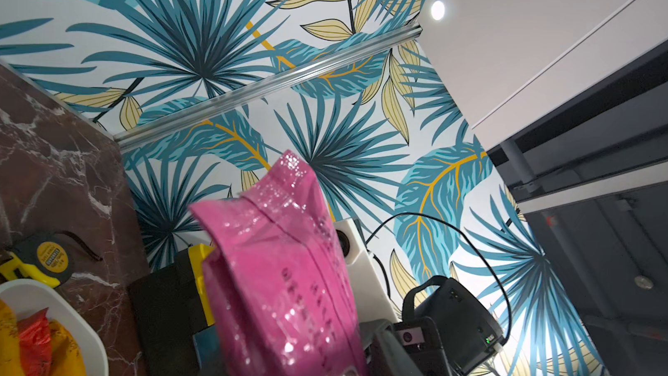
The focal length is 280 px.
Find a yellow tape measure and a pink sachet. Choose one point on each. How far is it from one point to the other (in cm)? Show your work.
Yellow tape measure: pixel (38, 259), depth ≈ 33.8 cm
Pink sachet: pixel (289, 336), depth ≈ 7.0 cm
Offset across the image ≈ 32.5 cm
Depth offset = 33.8 - 7.0 = 26.8 cm
Straight-line distance = √(offset across the image² + depth offset²) = √(32.5² + 26.8²) = 42.1 cm
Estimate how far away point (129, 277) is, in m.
0.559
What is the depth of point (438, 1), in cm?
79.1
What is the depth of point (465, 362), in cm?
23.3
